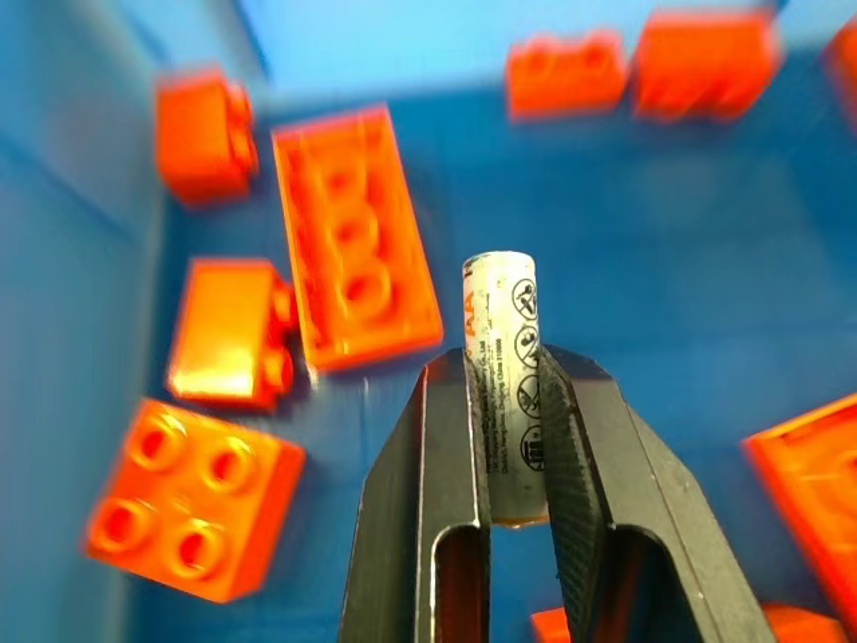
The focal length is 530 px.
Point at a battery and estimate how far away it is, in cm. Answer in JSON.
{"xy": [505, 389], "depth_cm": 9.1}
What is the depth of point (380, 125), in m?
0.150
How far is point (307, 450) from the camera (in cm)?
13.2
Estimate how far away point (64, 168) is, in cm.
12.6
